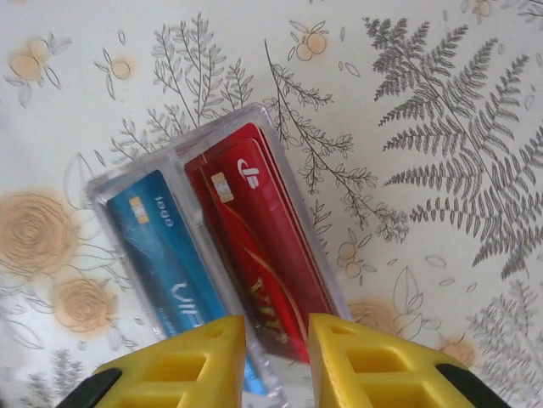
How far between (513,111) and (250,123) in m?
0.156

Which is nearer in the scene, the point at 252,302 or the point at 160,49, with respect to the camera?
the point at 252,302

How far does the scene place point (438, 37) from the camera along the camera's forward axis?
0.168 m

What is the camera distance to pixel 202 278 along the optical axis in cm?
11.9

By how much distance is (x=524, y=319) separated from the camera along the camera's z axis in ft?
0.607

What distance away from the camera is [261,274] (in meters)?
0.125

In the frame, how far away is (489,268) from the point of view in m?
0.180

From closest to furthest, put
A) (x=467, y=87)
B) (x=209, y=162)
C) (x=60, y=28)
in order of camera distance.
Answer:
1. (x=209, y=162)
2. (x=60, y=28)
3. (x=467, y=87)

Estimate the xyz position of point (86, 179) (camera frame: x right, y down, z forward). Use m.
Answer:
(-0.089, -0.011, 0.156)

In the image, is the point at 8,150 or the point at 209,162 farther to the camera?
the point at 8,150

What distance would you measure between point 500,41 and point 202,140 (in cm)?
16.7

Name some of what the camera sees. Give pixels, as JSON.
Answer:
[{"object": "blue card", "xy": [165, 255]}, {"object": "clear box", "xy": [126, 175]}]

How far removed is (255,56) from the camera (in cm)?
16.0

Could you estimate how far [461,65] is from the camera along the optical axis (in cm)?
17.0

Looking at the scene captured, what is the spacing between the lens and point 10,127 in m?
0.151

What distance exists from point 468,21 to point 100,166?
0.651 ft

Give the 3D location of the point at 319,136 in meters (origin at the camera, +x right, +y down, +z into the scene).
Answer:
(0.023, -0.034, 0.166)
